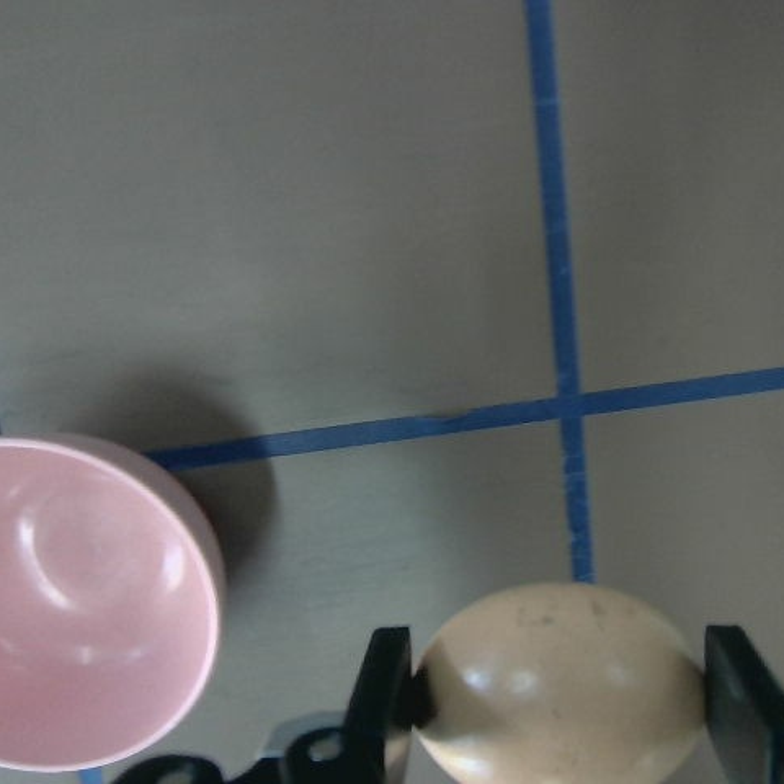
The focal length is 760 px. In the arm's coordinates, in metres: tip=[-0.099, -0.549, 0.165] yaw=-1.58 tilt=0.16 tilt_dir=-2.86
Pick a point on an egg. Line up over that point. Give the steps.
Egg: pixel (552, 685)
Going straight down, the gripper lands at: (556, 665)
Offset right in the image ≈ -0.003 m
Offset up in the image ≈ 0.007 m (measured in the arm's xy plane; from this camera angle, the point appears below the landing spot)
Image right, in the arm's axes = (cos(yaw), sin(yaw)) = (cos(-1.58), sin(-1.58)) = (-0.009, -1.000)
Image up, in the arm's axes = (-sin(yaw), cos(yaw)) = (1.000, -0.009)
Move = offset right * image right + offset up * image up = -0.003 * (-0.009, -1.000) + 0.007 * (1.000, -0.009) = (0.007, 0.003) m
Goal = tip + move = (-0.099, -0.549) + (0.007, 0.003) = (-0.092, -0.546) m
Length of the move = sqrt(0.007^2 + 0.003^2) = 0.008 m
Lined up already (within 0.02 m)? 0.008 < 0.02, so yes
